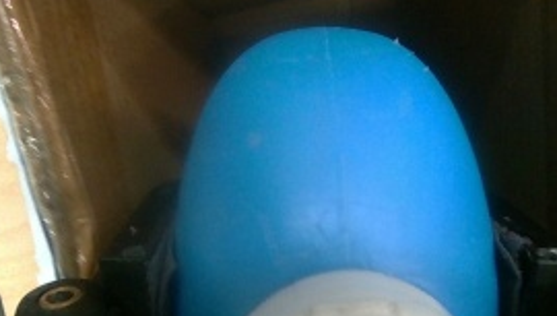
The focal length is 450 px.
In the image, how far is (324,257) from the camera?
0.218 ft

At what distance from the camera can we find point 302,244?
67mm

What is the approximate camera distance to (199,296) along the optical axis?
0.242 ft

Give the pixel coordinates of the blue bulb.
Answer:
(333,203)

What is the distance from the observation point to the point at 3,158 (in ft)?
0.837

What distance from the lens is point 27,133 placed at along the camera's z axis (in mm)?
60

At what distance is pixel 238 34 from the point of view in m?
0.223

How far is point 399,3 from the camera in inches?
8.45

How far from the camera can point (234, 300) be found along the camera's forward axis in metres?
0.070
